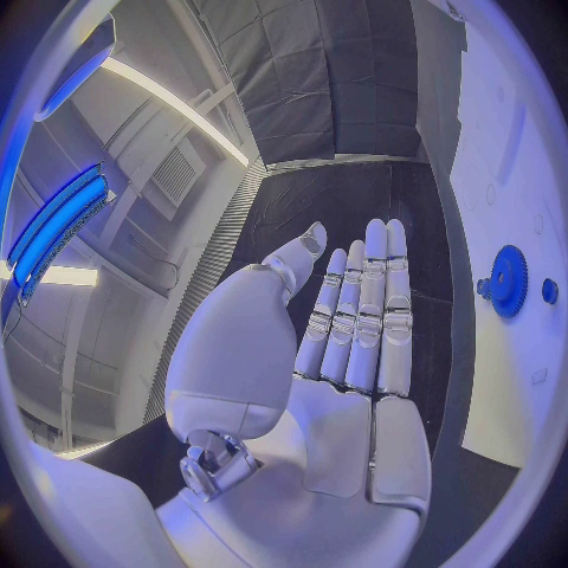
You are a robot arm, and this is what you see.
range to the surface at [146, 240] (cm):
142.9
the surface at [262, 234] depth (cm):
118.7
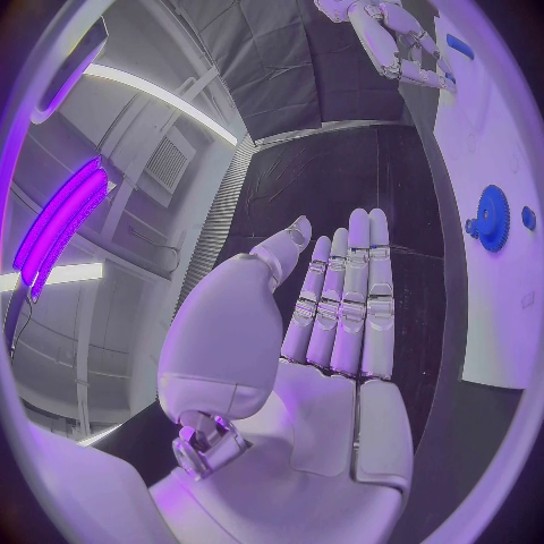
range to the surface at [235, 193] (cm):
140.8
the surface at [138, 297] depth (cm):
129.4
